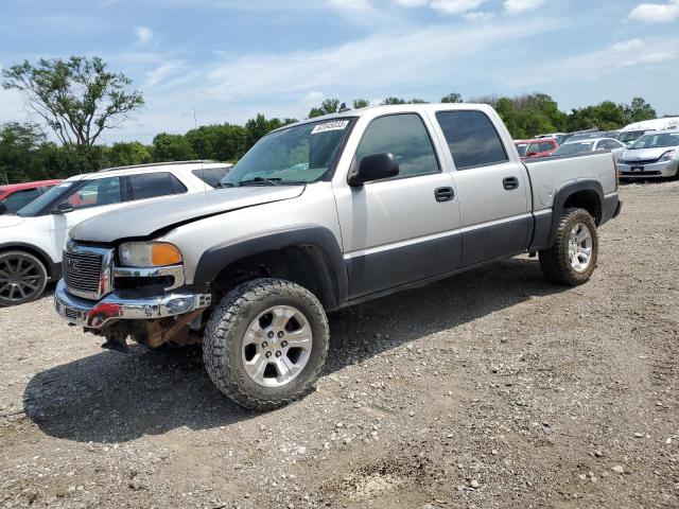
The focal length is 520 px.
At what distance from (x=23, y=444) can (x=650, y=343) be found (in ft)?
14.3

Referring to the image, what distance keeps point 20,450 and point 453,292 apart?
13.3ft

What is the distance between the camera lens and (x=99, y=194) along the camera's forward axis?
7.63 m

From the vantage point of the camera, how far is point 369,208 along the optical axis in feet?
12.4

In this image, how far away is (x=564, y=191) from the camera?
5.14 meters

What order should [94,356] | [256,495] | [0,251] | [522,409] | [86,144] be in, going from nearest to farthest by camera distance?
1. [256,495]
2. [522,409]
3. [94,356]
4. [0,251]
5. [86,144]

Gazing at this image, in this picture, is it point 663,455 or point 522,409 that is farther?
point 522,409

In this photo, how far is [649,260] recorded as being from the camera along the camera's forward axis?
6227 mm

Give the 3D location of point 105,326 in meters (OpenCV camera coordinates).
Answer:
(-1.42, 0.43, 3.18)

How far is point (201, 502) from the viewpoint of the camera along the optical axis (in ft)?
8.37

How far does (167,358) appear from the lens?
14.4 feet

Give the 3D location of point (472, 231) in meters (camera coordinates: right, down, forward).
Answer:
(1.11, -0.19, 4.37)

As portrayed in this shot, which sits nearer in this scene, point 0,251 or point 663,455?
point 663,455

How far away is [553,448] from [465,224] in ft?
6.67

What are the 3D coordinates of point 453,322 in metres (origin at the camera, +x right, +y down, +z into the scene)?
(1.02, 0.61, 4.71)

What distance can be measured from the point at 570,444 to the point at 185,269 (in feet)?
7.61

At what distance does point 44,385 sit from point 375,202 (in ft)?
9.72

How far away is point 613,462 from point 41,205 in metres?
7.65

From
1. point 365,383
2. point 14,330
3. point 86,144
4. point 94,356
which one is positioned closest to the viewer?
point 365,383

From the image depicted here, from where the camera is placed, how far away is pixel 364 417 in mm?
3227

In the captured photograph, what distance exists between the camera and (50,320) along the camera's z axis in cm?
609

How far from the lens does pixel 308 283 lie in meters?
3.73

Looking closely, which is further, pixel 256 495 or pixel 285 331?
pixel 285 331
